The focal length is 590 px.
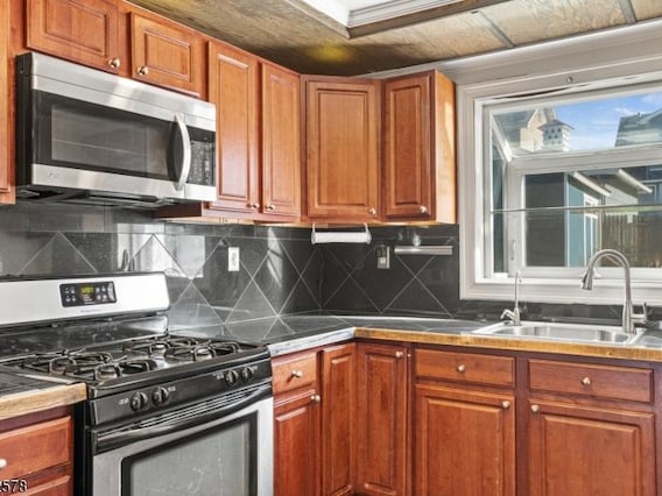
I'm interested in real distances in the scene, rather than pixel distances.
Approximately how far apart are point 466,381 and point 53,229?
1.76m

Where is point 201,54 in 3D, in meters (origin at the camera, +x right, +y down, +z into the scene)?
(-0.53, -0.79, 2.41)

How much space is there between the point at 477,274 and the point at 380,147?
0.84m

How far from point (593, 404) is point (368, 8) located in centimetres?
194

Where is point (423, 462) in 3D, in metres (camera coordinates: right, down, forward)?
(0.41, 0.95, 2.59)

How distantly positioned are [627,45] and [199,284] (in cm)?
228

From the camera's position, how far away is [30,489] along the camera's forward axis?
1.46m

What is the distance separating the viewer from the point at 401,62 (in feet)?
10.4

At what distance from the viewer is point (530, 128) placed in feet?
10.2

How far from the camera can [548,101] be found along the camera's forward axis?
302cm

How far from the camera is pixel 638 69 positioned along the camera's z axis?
2.70m

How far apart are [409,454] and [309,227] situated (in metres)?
1.36

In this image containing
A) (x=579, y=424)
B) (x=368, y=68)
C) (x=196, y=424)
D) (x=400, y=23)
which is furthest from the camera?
(x=368, y=68)

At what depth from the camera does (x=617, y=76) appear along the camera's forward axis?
2756 mm

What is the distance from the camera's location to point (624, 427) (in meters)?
2.16

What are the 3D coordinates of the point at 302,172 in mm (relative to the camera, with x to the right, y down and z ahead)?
(-143, -378, 2964)

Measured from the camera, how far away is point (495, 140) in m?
3.19

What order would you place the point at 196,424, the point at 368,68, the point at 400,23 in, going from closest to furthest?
the point at 196,424 < the point at 400,23 < the point at 368,68

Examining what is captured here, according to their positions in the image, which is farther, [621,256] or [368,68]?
[368,68]

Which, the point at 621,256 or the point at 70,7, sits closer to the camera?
the point at 70,7

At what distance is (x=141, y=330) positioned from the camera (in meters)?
2.43

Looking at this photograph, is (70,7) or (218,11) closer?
(70,7)

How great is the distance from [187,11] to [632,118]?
212 cm
